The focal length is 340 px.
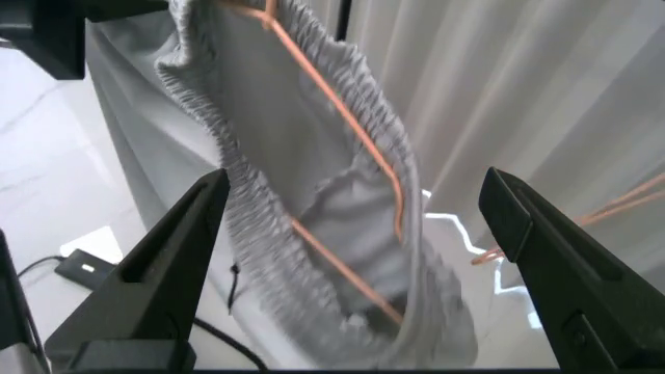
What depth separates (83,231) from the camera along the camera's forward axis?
1.213 meters

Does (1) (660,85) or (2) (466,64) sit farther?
(2) (466,64)

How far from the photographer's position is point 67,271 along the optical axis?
108.6cm

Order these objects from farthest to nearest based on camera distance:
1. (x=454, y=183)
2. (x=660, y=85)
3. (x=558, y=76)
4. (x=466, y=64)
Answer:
(x=454, y=183), (x=466, y=64), (x=558, y=76), (x=660, y=85)

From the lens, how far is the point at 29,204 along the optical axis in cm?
123.4

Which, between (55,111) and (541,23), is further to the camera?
(55,111)

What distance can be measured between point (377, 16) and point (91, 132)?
1346 mm

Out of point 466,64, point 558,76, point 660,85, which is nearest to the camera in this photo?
point 660,85

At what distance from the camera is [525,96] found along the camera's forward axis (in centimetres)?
100.9

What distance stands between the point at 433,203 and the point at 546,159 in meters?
0.508

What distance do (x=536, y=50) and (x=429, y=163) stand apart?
2.008 ft

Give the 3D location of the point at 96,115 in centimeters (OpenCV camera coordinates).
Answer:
(-109.8, -33.0, 155.6)

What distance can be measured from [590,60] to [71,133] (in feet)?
6.305

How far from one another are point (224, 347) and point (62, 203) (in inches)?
33.14

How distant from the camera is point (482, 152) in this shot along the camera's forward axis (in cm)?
120.7

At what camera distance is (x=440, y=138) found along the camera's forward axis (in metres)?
1.347

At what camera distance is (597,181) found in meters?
0.945

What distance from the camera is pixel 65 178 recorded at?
1.330 meters

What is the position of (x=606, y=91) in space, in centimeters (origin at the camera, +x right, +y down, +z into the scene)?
(70.2, -24.0, 84.2)

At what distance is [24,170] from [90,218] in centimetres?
37.3

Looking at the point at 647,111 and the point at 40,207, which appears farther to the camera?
the point at 40,207

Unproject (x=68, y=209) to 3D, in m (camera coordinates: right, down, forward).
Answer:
(-0.991, 0.087, 1.251)

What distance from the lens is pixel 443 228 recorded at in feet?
4.757
